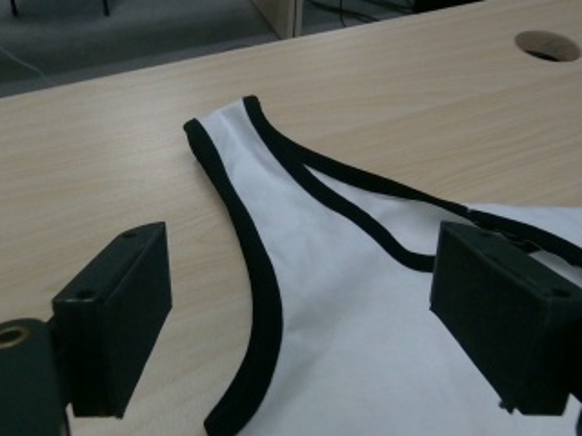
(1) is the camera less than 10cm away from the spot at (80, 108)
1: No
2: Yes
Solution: 1
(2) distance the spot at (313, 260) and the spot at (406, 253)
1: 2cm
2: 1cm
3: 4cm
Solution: 3
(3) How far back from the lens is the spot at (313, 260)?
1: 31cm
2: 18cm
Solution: 2
